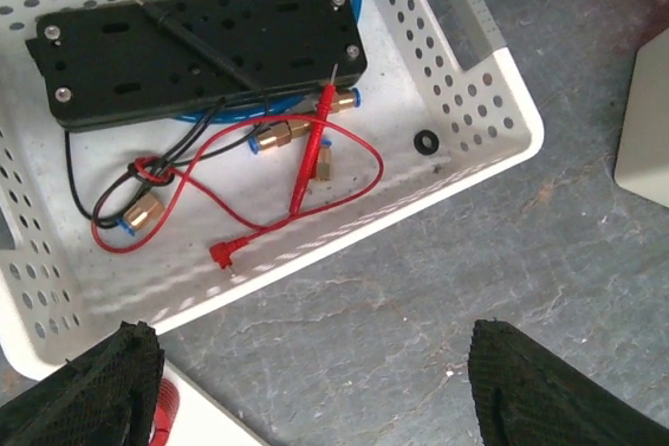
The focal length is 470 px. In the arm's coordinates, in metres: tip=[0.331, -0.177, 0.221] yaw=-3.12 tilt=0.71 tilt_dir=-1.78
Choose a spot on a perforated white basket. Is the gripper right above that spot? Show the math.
Perforated white basket: pixel (54, 292)
Spot straight below the gripper: (265, 347)
Gap right in the image ≈ -0.115 m
Gap up in the image ≈ 0.029 m
Image right, in the arm's axes = (cos(yaw), sin(yaw)) = (cos(-3.12), sin(-3.12)) = (-1.000, -0.022)
Image up, in the arm's axes = (-sin(yaw), cos(yaw)) = (0.022, -1.000)
Move = gap right × image right + gap up × image up = -0.115 × (-1.000, -0.022) + 0.029 × (0.022, -1.000) = (0.116, -0.026) m
New position = tip + move = (0.331, -0.177) + (0.116, -0.026) = (0.447, -0.203) m
Length of the move = √(0.116² + (-0.026)²) = 0.119 m
Lined up (within 0.02 m)? 0.119 ≥ 0.02, so no
